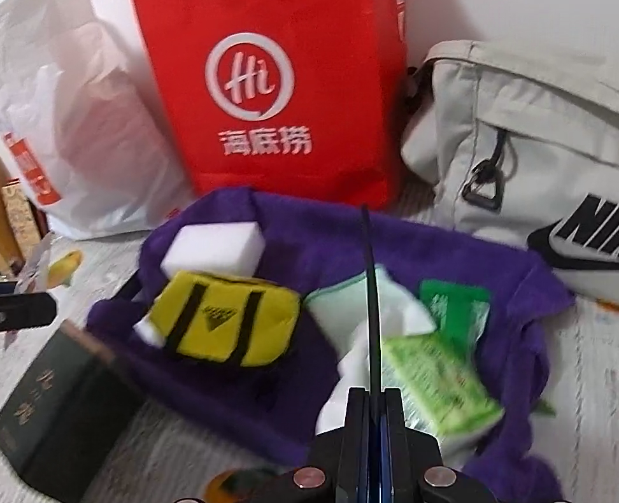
Which is the more distant of point (518, 486) and point (342, 47)? -> point (342, 47)
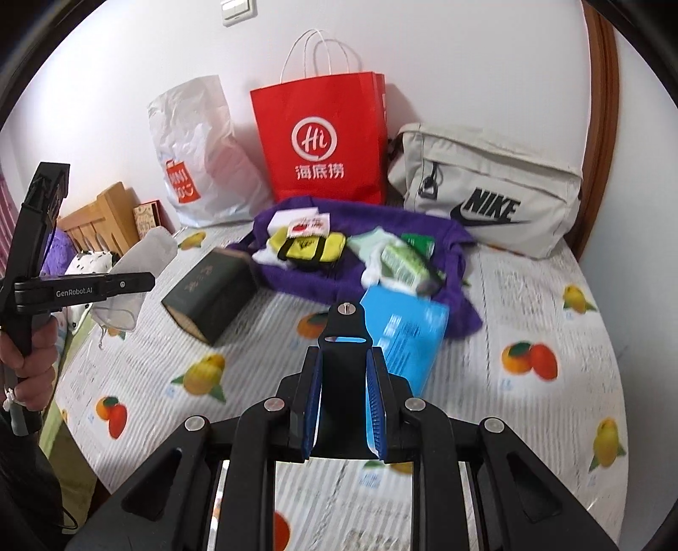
Which is the more distant of point (162, 193) and point (212, 301)? -> point (162, 193)
